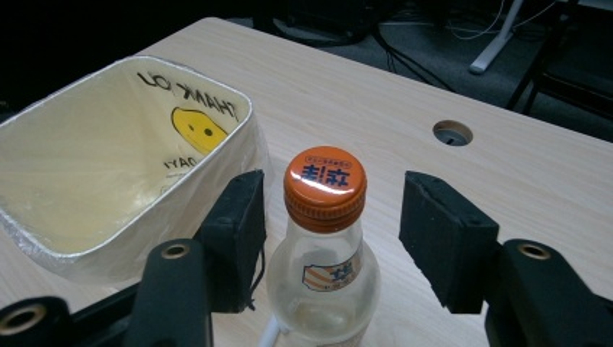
Query: Between the point at column 201, row 207 and the point at column 594, row 107, which is at greater depth?
Result: point at column 594, row 107
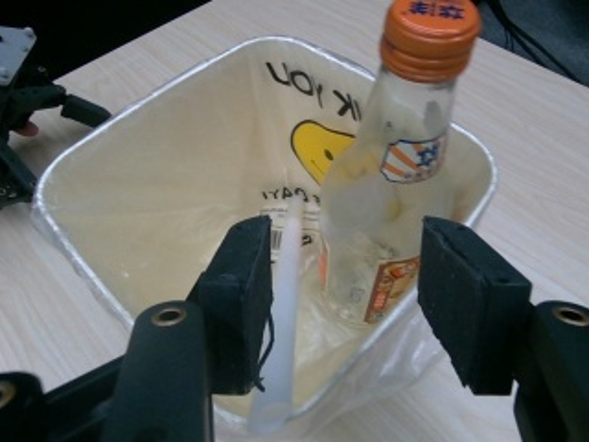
Query: Between the point at column 72, row 175 and the point at column 508, row 164, which is at greater depth?
Result: point at column 508, row 164
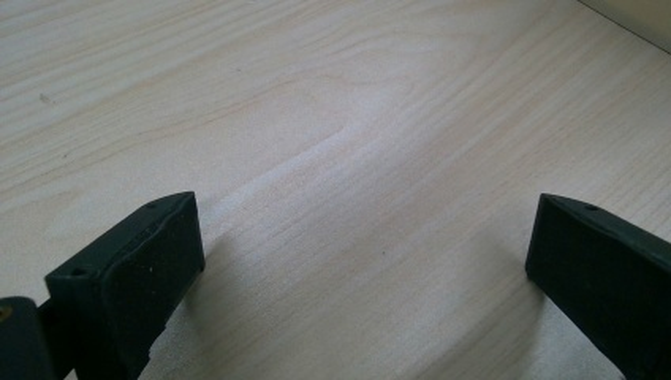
Query: Between the point at column 227, row 262 and the point at column 622, row 287, which is at greater depth?
Result: point at column 227, row 262
